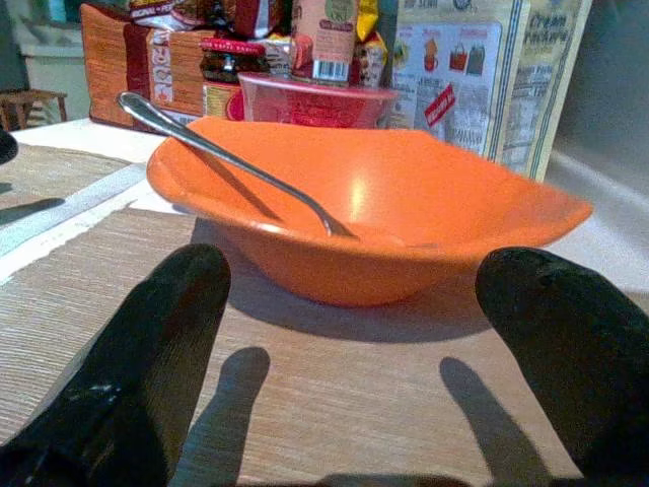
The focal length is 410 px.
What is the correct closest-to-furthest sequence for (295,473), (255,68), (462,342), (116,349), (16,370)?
(116,349), (295,473), (16,370), (462,342), (255,68)

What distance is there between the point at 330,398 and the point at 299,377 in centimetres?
1.3

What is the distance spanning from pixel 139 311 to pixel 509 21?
1.016 ft

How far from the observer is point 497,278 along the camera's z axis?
0.312 ft

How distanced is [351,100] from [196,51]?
0.221 meters

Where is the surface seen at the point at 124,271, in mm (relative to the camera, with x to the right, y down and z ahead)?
(-95, 15, 195)

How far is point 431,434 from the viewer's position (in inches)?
5.06

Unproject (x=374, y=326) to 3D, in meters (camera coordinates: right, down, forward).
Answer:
(0.022, 0.036, 0.175)

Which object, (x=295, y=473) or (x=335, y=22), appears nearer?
(x=295, y=473)

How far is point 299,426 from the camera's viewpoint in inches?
4.96

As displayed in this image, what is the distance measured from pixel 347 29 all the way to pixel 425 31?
0.072 metres

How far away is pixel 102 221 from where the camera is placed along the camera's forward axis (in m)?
0.241

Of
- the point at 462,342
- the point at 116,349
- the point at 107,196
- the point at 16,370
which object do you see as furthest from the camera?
the point at 107,196

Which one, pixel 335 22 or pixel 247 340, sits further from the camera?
pixel 335 22

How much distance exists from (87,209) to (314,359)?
0.190 meters

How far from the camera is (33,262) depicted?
194 millimetres

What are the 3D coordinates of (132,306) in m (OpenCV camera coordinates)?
(-0.033, 0.011, 0.070)

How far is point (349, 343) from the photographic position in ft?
0.535

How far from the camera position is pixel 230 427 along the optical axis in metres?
0.123

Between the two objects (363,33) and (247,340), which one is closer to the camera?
(247,340)

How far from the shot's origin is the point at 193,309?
0.079 metres

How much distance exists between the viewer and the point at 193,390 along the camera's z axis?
8.1cm

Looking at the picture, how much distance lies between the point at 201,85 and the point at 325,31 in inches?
6.82
